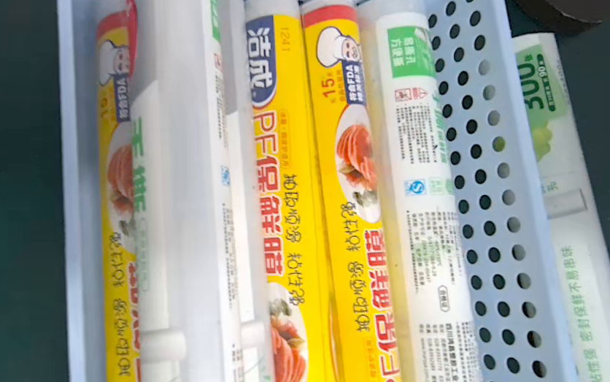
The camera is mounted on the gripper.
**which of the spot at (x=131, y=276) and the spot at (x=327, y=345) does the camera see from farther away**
The spot at (x=327, y=345).

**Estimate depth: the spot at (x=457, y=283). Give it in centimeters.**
31.5 cm.

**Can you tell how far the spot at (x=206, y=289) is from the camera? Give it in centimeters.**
20.7 cm.

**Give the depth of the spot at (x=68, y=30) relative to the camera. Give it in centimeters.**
20.7 cm.

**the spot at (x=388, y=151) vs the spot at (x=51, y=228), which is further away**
The spot at (x=388, y=151).

